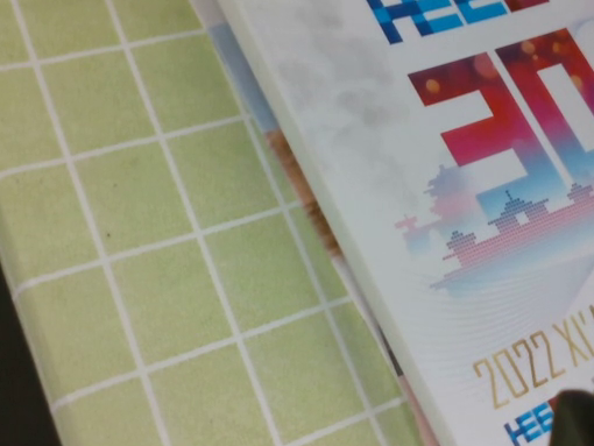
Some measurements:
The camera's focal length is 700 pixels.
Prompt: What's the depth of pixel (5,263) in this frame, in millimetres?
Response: 290 millimeters

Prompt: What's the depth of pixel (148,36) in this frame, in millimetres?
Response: 336 millimeters

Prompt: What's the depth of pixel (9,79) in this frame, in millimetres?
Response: 315 millimeters

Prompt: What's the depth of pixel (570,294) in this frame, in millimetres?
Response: 294 millimeters

